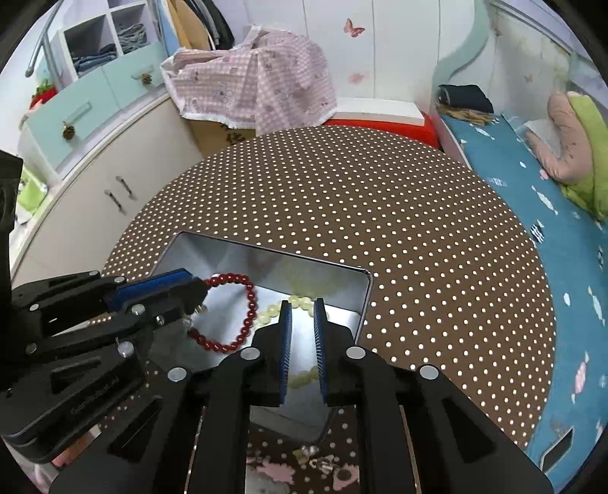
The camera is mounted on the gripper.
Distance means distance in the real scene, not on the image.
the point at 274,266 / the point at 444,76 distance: 160.2 cm
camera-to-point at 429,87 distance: 104.3 cm
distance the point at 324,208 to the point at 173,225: 19.5 cm
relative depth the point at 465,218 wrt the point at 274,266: 5.9 cm
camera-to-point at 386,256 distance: 20.4 cm
